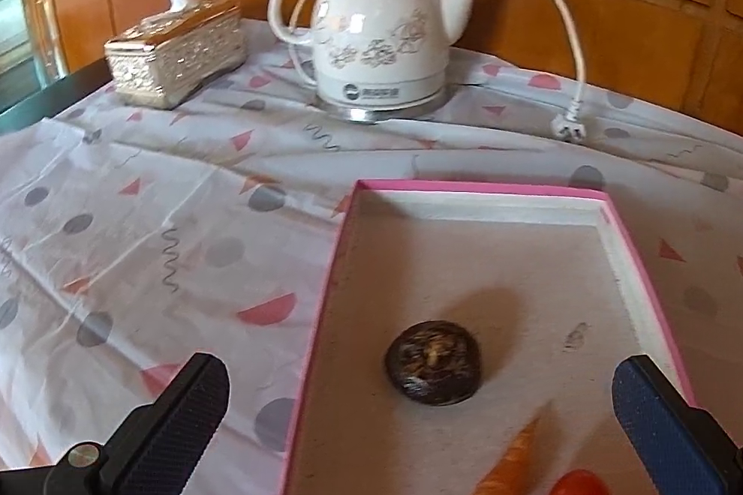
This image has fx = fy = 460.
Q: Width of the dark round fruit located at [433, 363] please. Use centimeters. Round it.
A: ~5 cm
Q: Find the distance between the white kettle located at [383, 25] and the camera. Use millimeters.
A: ~408 mm
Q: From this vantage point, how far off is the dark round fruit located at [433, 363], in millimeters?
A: ~211 mm
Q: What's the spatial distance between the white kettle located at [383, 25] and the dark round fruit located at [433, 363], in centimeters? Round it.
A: ~32 cm
